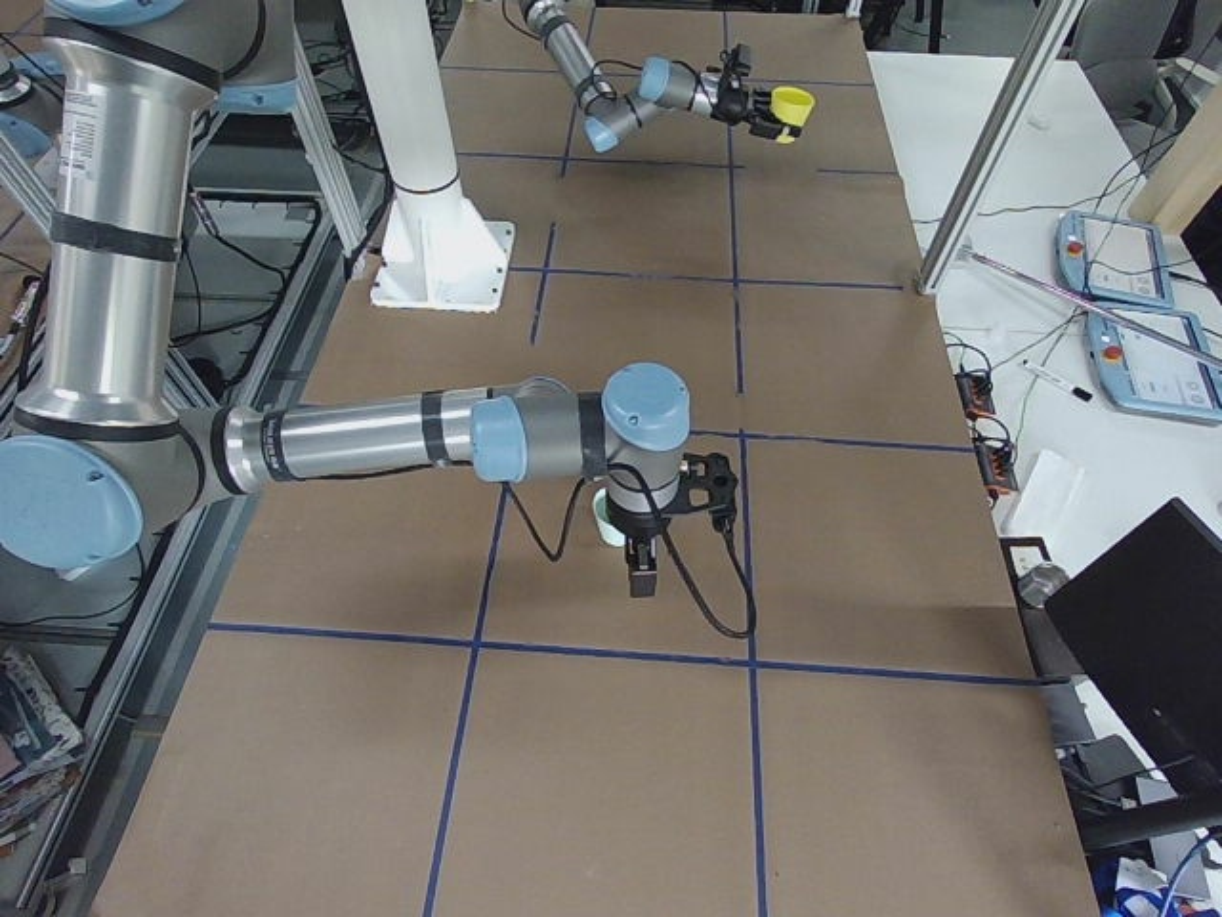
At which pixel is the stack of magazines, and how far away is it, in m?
(41, 736), 1.529 m
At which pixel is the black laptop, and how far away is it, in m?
(1146, 614), 0.823 m
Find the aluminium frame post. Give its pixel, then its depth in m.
(1049, 33), 1.016 m
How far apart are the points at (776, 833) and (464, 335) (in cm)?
98.8
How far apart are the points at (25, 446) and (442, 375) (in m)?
0.80
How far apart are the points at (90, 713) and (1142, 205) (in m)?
2.80
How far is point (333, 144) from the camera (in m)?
1.28
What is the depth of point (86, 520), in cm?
56.2
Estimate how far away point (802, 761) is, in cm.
93.3
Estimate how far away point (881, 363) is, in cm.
133.8
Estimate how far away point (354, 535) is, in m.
1.12
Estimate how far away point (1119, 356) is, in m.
1.44
